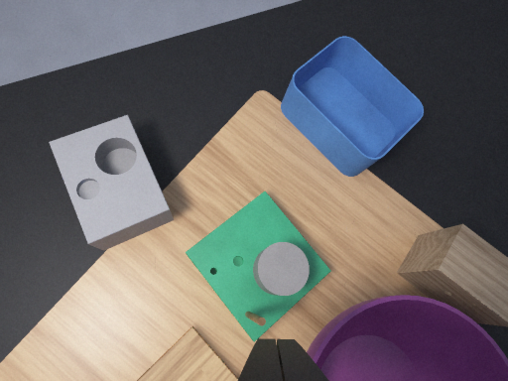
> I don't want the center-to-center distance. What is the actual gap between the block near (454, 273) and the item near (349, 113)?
3 inches.
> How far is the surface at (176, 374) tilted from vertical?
90 degrees.
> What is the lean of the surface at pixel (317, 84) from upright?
90 degrees.
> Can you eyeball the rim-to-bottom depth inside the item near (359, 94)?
2 inches.
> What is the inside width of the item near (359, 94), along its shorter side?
3 inches.
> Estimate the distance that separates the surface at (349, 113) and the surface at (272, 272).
8 inches.
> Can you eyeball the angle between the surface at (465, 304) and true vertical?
1 degree.
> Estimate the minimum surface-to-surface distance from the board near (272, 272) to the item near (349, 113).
3 inches.
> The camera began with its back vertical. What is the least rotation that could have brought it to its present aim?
72 degrees.
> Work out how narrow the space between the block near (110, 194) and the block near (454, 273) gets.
9 inches.
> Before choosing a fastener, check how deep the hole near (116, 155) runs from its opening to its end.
1 inch.
